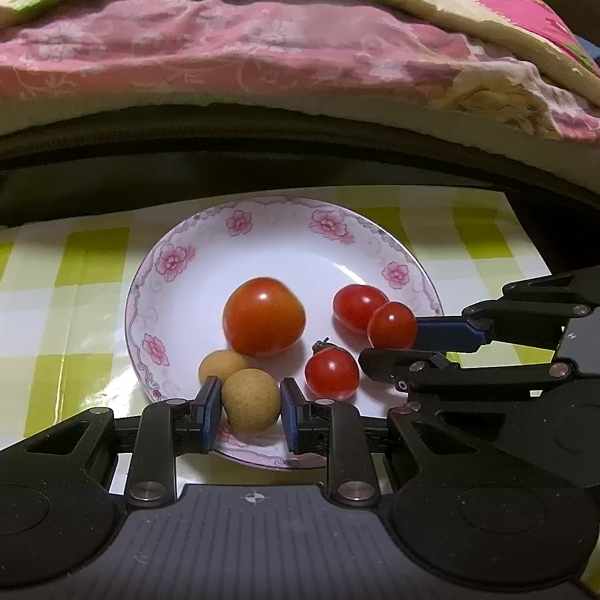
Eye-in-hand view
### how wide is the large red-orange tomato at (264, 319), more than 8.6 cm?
No.

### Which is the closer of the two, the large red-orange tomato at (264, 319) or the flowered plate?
The large red-orange tomato.

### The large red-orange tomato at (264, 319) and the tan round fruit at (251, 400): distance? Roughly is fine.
Around 5 cm.

